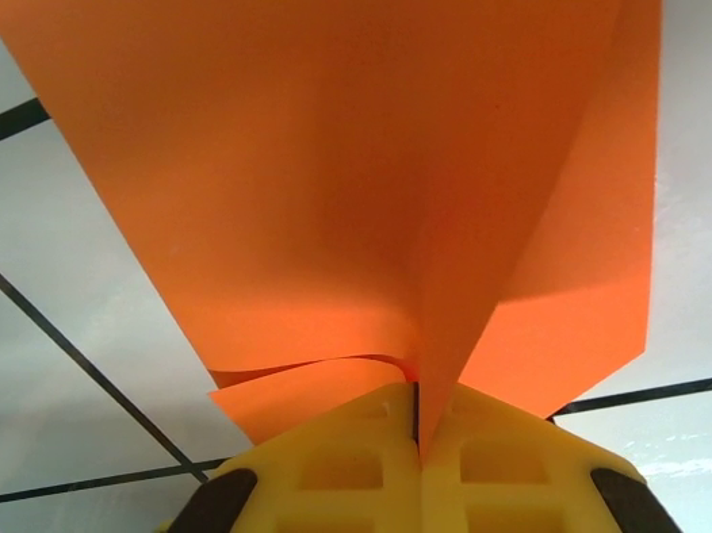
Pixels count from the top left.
- How much lateral travel brings the tool tip in line with the orange sheet at pixel (x=322, y=94)?
- Left: 0.016 m.
- How far is the orange sheet at pixel (x=322, y=94) from me, looking through this camera?
- 0.087 m.
- What vertical jog, in the tool frame, puts the fingertips in line with the orange sheet at pixel (x=322, y=94)?
- Up: 0.051 m.
